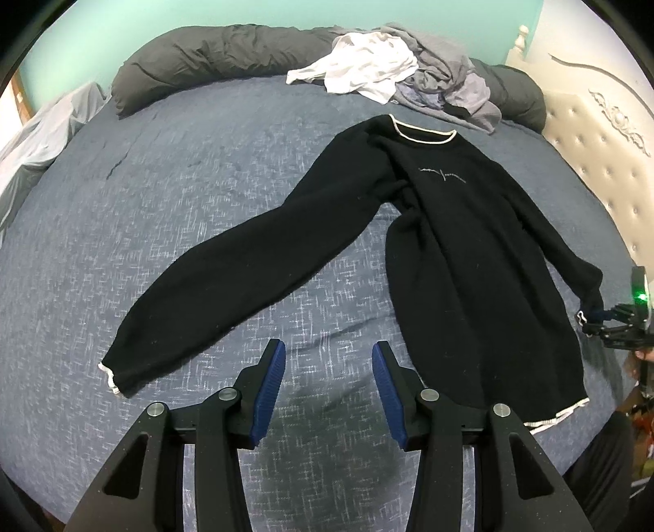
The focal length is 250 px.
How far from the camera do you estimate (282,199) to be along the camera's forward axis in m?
0.32

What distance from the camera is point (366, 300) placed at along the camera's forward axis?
10.63 inches

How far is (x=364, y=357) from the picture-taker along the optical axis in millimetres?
238

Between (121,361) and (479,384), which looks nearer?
(121,361)

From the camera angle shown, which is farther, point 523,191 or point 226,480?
point 523,191

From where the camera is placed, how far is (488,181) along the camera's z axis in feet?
1.36

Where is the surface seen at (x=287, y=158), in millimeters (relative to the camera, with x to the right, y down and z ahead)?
(-66, -196, 372)

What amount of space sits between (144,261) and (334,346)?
0.816ft

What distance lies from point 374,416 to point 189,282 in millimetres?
225

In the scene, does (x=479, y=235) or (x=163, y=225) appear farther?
(x=479, y=235)

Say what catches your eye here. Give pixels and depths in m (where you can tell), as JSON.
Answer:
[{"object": "blue bedspread", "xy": [184, 184], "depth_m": 0.321}, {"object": "dark rolled duvet", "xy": [213, 61]}, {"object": "black long-sleeved sweater", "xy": [462, 229], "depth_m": 0.297}, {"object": "tufted cream headboard", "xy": [605, 164]}]

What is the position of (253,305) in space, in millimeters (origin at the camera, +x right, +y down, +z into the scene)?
(-74, 25, 242)

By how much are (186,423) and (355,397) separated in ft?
0.59

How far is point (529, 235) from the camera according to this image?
0.36 metres

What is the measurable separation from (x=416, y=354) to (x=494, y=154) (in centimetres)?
63.1

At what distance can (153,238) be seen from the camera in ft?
0.88

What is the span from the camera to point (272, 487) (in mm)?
160

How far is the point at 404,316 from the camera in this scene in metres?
0.26
